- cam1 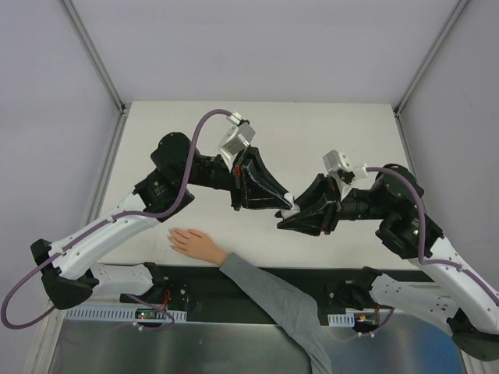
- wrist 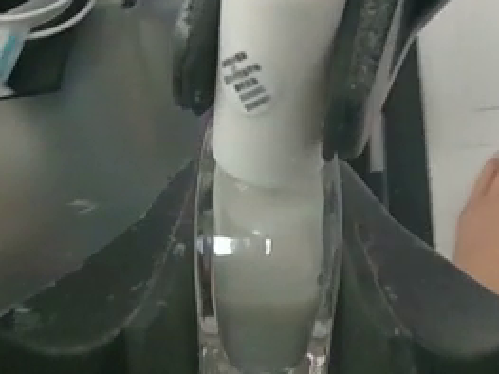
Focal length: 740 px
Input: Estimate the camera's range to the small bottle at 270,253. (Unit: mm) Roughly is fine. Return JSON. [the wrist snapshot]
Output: {"estimate_mm": 104}
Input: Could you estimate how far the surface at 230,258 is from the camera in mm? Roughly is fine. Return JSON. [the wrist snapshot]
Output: {"estimate_mm": 105}
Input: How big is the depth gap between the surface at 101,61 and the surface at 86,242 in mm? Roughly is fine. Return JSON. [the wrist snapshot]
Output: {"estimate_mm": 149}
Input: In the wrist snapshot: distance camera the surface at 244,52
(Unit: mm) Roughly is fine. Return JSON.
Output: {"estimate_mm": 92}
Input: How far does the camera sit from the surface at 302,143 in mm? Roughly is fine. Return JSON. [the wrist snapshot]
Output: {"estimate_mm": 101}
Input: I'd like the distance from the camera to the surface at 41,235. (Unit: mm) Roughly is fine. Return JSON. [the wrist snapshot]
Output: {"estimate_mm": 690}
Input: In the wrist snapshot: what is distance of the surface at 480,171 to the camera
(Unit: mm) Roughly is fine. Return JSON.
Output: {"estimate_mm": 614}
